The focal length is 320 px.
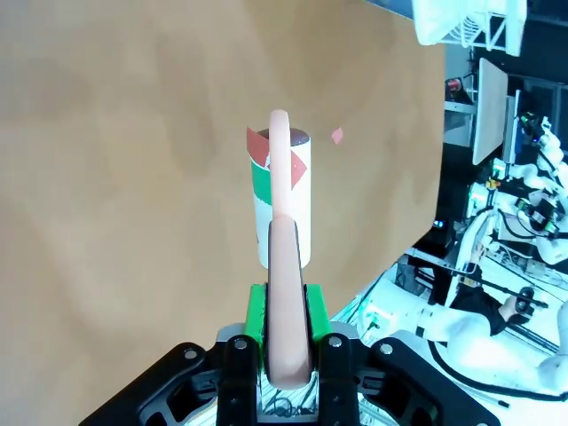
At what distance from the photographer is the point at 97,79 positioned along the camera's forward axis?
0.23m

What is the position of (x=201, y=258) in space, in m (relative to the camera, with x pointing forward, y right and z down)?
(0.365, -0.096, 0.047)

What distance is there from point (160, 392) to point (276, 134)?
0.13m

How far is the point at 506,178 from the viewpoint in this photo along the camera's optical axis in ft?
6.75

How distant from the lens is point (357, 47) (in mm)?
460

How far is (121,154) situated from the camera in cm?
26.8

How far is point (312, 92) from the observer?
42.1 centimetres

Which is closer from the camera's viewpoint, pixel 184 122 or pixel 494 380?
pixel 184 122

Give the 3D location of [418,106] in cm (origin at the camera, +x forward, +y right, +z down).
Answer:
(67.5, 31.4, -26.0)

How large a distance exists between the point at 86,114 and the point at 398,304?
0.91m

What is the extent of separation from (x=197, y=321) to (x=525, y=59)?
4780 mm

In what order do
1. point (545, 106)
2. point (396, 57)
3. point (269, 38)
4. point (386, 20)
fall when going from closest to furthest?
point (269, 38), point (386, 20), point (396, 57), point (545, 106)

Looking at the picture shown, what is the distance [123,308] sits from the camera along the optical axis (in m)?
0.30

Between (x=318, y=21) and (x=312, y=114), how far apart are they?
0.14 meters

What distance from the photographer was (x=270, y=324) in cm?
12.1

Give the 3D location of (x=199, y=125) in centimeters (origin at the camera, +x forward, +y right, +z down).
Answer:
(31.9, -8.8, -9.6)

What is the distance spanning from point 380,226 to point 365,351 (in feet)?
1.95

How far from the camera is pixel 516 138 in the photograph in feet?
10.71

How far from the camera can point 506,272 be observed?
3.65m

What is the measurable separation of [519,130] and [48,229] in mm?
4519

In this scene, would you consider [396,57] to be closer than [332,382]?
No

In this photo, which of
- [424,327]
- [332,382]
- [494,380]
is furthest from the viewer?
[424,327]

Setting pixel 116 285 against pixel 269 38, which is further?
pixel 269 38
